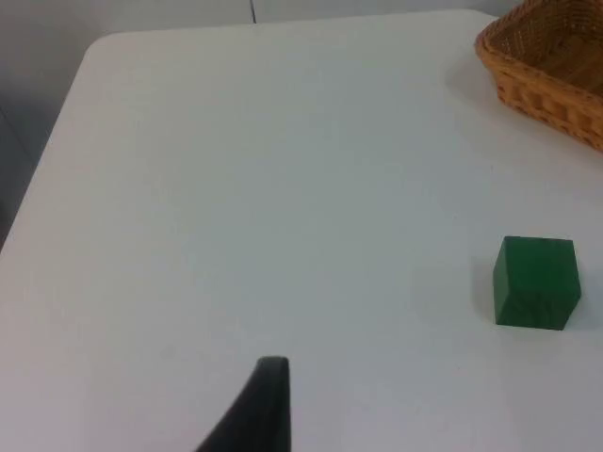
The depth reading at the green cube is 16.1 inches.
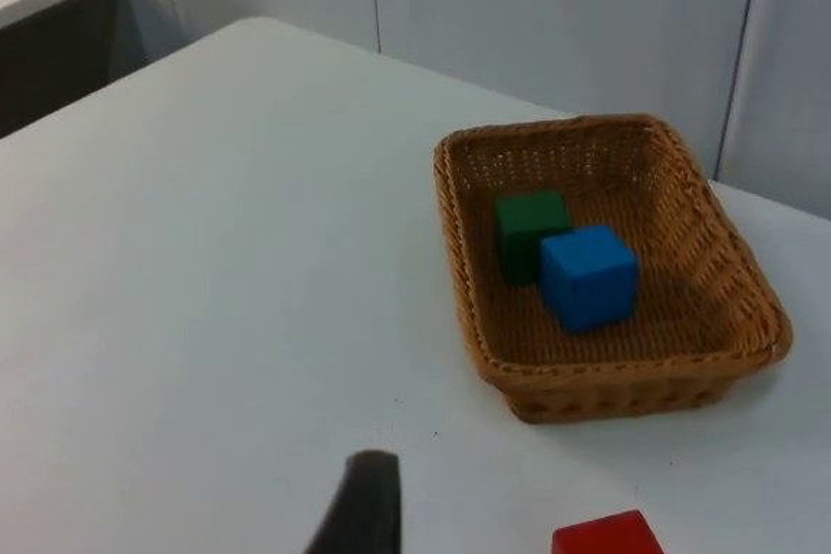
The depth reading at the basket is 20.3 inches.
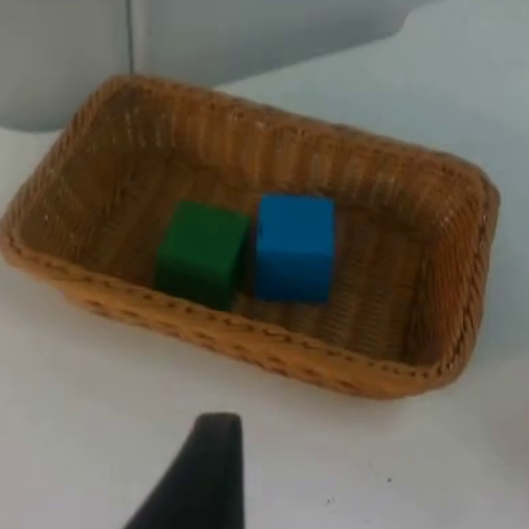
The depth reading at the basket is 21.3 inches.
